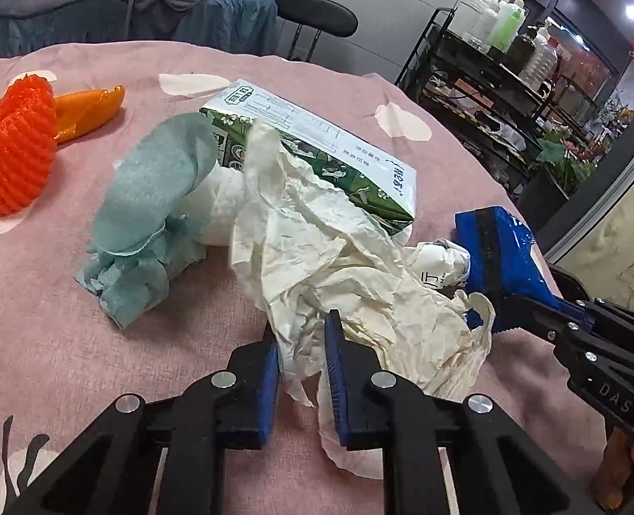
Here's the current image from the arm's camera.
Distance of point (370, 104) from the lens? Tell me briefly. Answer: 28.3 centimeters, roughly.
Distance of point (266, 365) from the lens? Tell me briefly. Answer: 8.7 centimeters, roughly.
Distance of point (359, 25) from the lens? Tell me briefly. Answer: 99.2 centimeters, roughly.
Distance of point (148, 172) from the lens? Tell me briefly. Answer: 8.5 centimeters, roughly.
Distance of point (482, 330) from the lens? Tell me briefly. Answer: 13.1 centimeters, roughly.
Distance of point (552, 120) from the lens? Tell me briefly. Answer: 290.7 centimeters, roughly.
